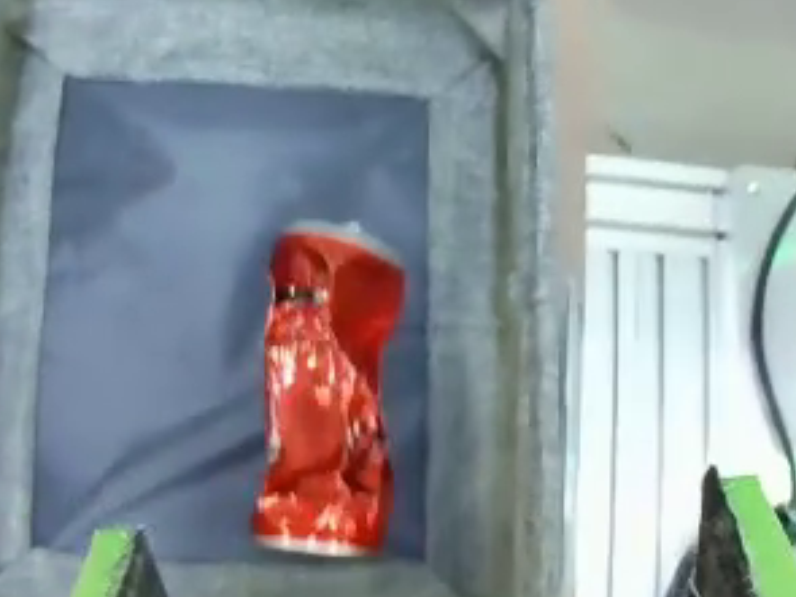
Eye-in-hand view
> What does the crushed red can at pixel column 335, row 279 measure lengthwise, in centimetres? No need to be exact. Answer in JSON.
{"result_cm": 12}
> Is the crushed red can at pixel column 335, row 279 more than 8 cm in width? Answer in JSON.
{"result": false}
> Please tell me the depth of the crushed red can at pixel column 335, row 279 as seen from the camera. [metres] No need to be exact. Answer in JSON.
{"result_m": 0.36}
